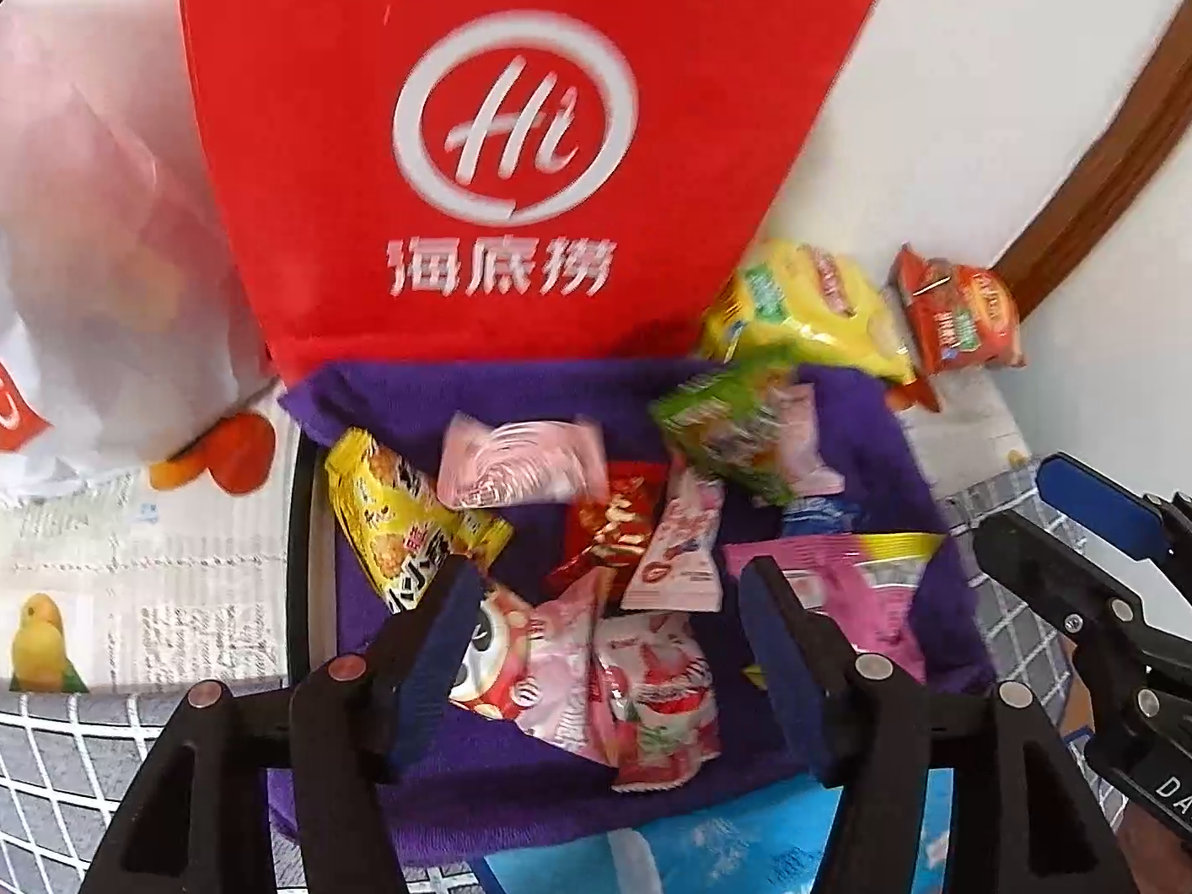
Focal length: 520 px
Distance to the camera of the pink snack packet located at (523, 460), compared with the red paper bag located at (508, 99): farther.
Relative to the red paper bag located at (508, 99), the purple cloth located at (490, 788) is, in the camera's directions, 1.3 cm left, 24.9 cm down and 2.1 cm forward.
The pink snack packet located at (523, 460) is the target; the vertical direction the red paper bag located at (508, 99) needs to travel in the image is down.
